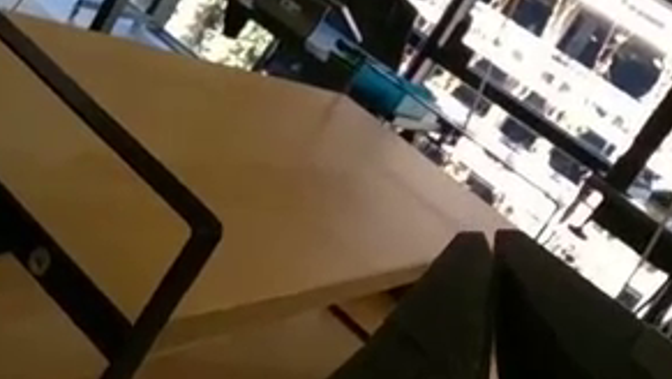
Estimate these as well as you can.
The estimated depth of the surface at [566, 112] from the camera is 120.8 in.
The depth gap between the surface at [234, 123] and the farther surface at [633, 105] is 101.4 in.
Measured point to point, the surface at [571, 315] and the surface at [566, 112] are 124.4 in apart.
